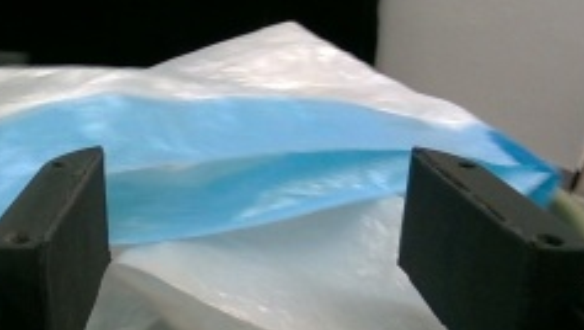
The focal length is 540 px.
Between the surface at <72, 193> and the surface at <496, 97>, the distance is 193.9 centimetres.
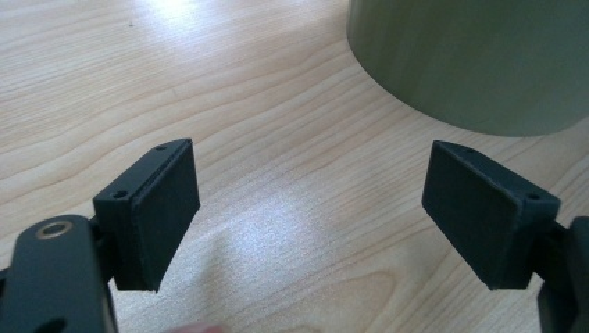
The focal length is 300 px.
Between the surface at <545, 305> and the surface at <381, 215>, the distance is 7.0 centimetres.
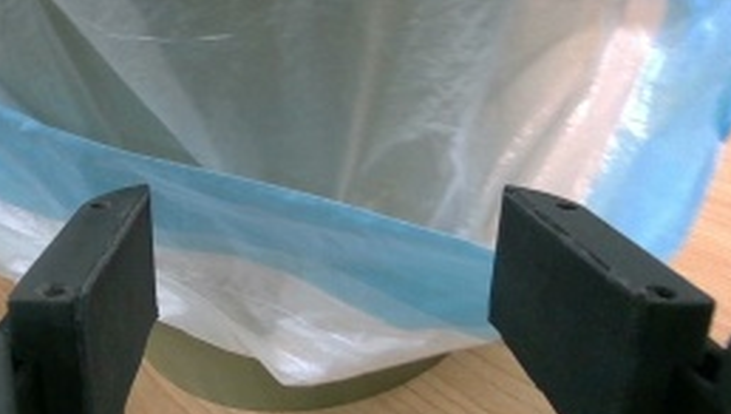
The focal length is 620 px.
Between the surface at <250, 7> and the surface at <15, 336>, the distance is 7.0 centimetres.
